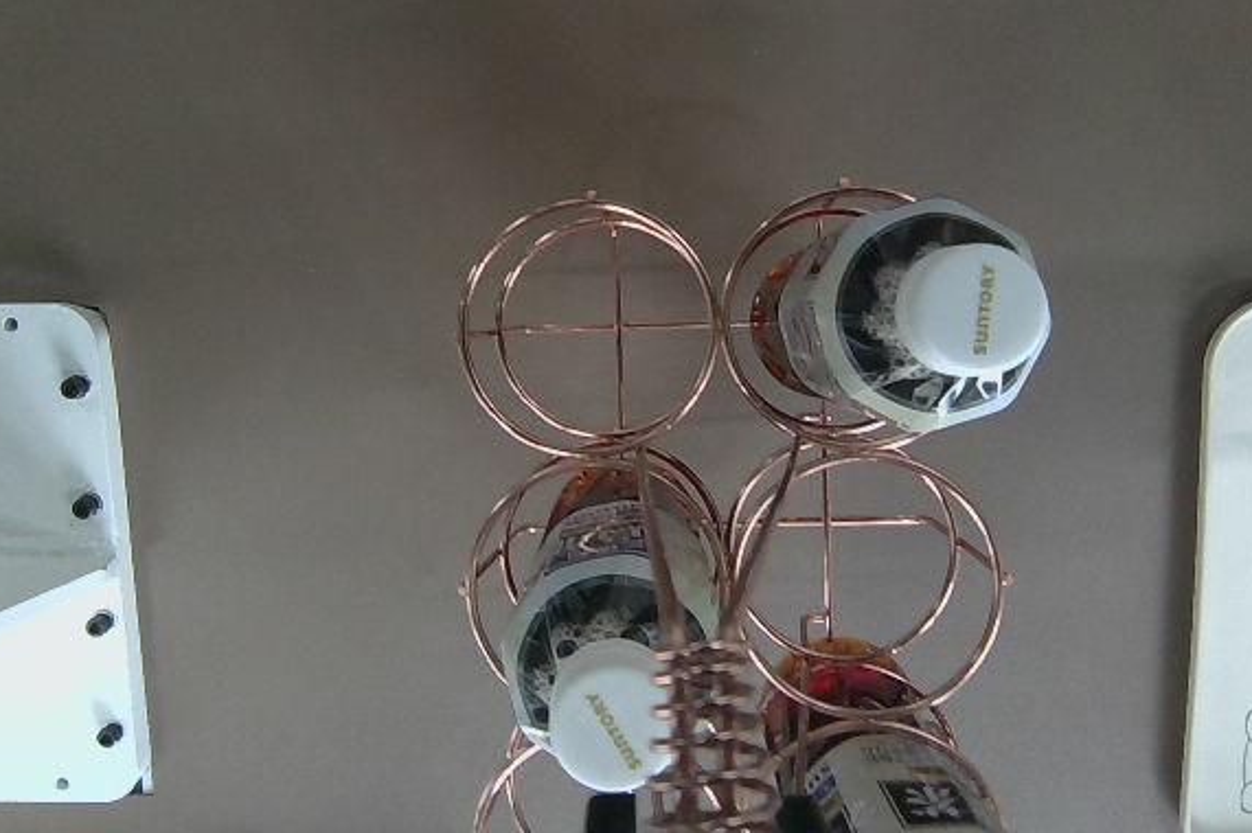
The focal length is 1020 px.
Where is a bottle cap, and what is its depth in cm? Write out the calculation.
Position in the image: (970, 307)
Opposite edges: (895, 318), (1046, 302)
Size in pixels = sqrt((1046 - 895)^2 + (318 - 302)^2) = 152 px
Actual size ≈ 3.6 cm
Distance from the camera = focal length * actual size / size in pixels = 1020 * 3.6 / 152 = 24.2 cm
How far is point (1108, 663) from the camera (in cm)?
51.9
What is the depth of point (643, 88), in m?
0.473
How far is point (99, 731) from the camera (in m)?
0.519
